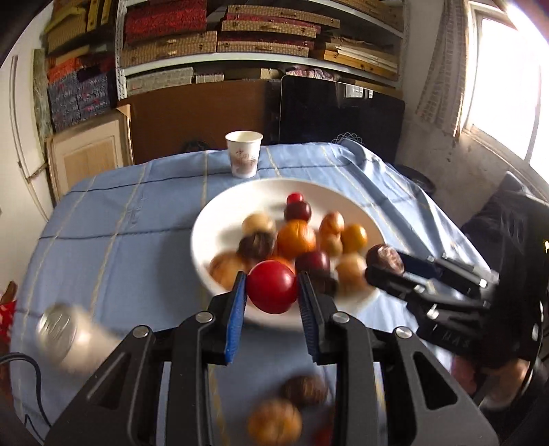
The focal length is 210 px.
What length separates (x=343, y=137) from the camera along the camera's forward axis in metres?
1.227

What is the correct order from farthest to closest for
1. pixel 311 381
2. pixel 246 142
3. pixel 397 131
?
pixel 397 131 → pixel 246 142 → pixel 311 381

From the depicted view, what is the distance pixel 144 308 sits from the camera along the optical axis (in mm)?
200

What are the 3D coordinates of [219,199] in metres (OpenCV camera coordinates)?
(-0.077, -0.040, 0.303)

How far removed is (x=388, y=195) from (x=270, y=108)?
37.39 inches

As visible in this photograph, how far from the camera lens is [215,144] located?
1.141 m

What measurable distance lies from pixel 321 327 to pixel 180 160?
19.79 inches

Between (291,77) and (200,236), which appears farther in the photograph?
(291,77)

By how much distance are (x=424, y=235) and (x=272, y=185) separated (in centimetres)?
30.5

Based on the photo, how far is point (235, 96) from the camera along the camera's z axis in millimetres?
1003

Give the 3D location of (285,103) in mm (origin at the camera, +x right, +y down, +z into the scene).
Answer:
(76, -678, 1027)

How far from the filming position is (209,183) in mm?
404

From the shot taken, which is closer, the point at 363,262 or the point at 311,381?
the point at 311,381

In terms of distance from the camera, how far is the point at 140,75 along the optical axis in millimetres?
778

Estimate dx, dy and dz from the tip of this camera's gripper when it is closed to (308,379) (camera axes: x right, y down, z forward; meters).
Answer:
(0.033, 0.098, 0.015)

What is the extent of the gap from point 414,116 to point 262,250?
5.513ft

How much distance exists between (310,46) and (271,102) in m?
0.478

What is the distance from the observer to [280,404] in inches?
4.95

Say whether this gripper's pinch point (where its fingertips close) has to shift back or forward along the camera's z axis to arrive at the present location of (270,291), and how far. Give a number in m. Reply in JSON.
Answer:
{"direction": "back", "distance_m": 0.025}

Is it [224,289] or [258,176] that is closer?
[224,289]

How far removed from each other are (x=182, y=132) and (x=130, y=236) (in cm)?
97.3

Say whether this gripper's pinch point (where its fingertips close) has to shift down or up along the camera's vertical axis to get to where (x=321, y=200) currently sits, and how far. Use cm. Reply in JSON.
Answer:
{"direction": "up", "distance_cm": 7.8}

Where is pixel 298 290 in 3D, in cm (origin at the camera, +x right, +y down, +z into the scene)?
(1.4, 3.5, 11.0)

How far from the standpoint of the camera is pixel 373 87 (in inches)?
43.49

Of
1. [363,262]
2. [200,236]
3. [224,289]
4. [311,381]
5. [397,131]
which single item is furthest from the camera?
[397,131]

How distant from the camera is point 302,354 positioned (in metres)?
0.183

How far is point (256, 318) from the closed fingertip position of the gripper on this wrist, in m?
0.068
